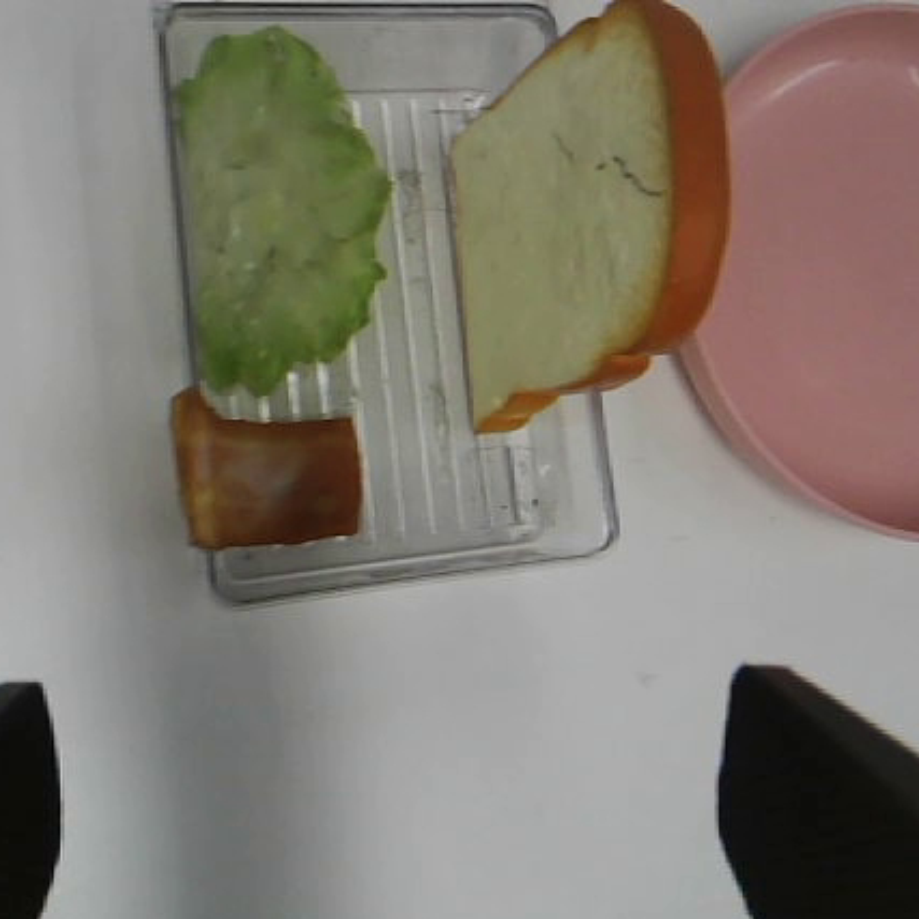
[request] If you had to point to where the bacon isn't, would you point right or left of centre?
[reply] Right.
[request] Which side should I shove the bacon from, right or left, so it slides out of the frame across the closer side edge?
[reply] Right.
